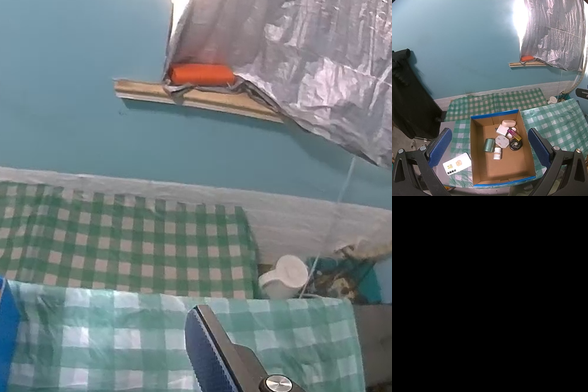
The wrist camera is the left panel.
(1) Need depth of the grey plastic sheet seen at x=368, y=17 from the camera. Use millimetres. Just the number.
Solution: 721
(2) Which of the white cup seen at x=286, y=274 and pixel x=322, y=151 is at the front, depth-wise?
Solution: pixel x=322, y=151
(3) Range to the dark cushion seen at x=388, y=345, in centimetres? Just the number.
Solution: 103.0
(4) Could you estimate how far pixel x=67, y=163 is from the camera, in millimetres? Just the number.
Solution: 962
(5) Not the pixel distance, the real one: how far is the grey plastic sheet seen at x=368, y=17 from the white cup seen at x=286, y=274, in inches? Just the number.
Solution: 31.3
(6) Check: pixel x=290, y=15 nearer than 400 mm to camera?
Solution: No.
